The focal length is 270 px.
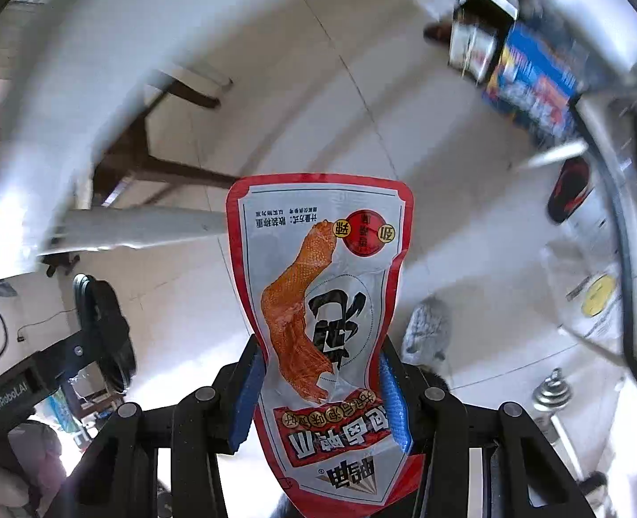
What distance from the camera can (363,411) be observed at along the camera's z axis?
0.330 feet

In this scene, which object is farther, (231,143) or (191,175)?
(231,143)

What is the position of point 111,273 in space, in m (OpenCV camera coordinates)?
(-1.104, 0.060, 1.153)

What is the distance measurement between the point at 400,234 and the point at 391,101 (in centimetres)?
72.8

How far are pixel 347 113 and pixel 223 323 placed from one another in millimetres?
795

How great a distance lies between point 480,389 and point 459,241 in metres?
0.45

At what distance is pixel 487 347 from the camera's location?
628 millimetres

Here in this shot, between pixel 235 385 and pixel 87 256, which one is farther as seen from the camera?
pixel 87 256

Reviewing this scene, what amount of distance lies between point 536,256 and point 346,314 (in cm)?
74.3

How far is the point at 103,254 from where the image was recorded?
46.29 inches

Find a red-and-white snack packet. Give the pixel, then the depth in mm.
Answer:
(321, 306), 100 mm

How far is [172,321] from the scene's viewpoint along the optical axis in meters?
1.00

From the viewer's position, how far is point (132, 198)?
3.367 feet

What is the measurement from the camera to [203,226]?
524 millimetres

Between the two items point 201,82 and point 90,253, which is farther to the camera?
point 90,253

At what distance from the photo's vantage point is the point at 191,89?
0.71 m

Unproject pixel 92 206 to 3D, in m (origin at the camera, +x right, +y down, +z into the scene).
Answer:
(-0.328, -0.082, 0.292)

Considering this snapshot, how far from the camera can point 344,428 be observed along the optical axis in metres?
0.10
